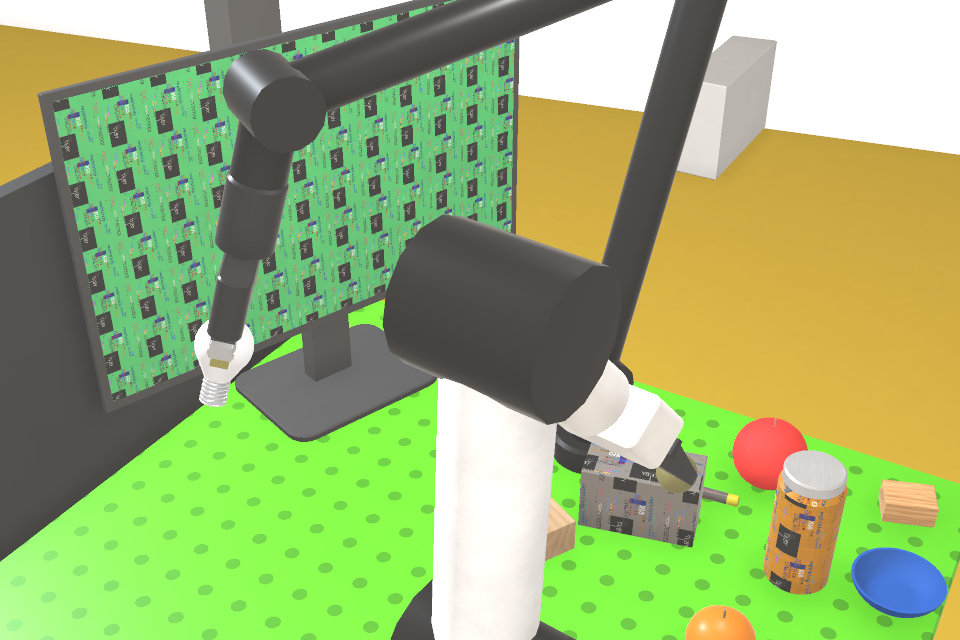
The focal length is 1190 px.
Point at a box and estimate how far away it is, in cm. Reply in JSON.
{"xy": [637, 499], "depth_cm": 125.4}
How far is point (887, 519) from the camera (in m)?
1.300
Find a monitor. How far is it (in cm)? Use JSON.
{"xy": [333, 230], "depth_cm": 140.8}
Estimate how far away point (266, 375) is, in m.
1.518
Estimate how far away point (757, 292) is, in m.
3.207
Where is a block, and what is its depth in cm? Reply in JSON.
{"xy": [908, 503], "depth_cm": 128.7}
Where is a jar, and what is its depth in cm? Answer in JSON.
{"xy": [805, 522], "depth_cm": 115.3}
